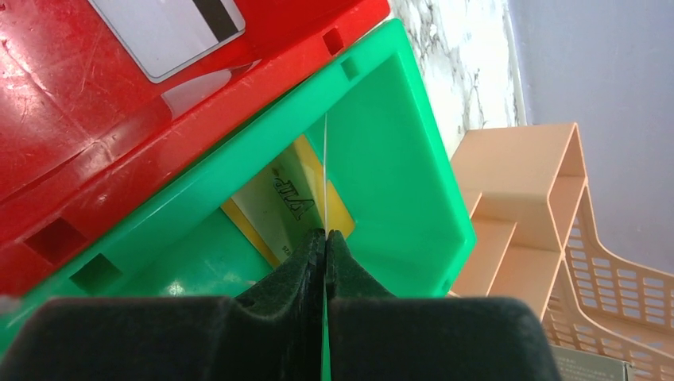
- the point at (x=280, y=246) depth from viewpoint (centimetres): 18.6
- the point at (x=167, y=29) camera range (centimetres): 14.3
- lens-to-point at (x=610, y=205) distance (centimetres): 42.5
